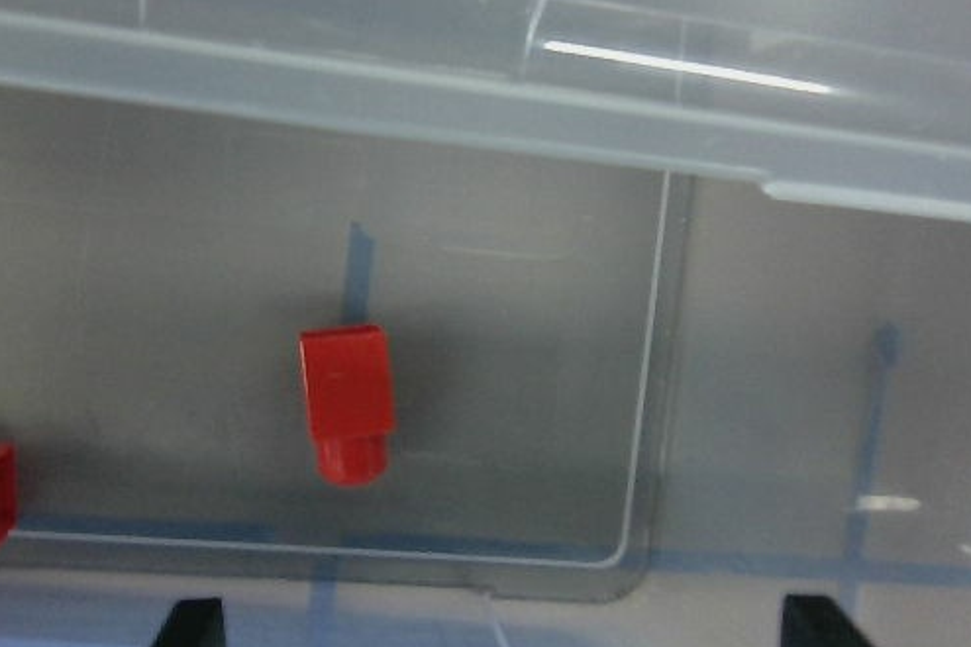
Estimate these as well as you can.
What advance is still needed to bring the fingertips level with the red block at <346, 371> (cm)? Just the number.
16.9

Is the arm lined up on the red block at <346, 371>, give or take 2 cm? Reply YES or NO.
NO

